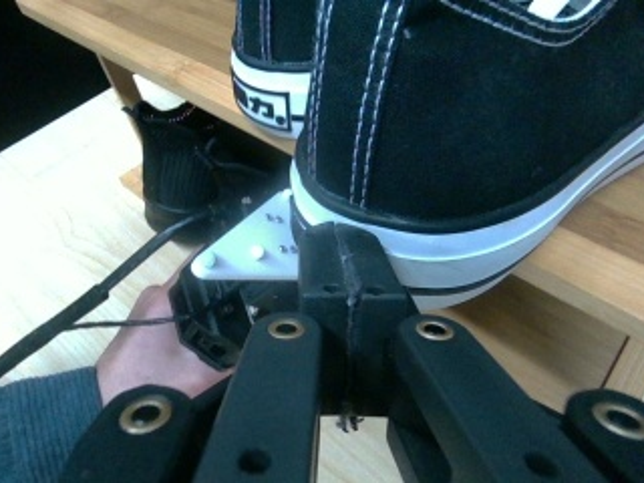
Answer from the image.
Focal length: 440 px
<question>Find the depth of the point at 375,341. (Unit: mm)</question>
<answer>Depth: 83 mm.</answer>
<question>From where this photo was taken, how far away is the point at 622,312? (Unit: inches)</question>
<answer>Approximately 5.2 in.</answer>
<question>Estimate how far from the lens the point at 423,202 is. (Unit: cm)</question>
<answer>10.1 cm, roughly.</answer>
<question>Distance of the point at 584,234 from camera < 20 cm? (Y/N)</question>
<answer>Y</answer>
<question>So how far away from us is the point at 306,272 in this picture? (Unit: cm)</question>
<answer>Depth: 8.9 cm.</answer>
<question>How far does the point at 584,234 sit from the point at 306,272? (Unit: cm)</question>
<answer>Close to 11.3 cm.</answer>
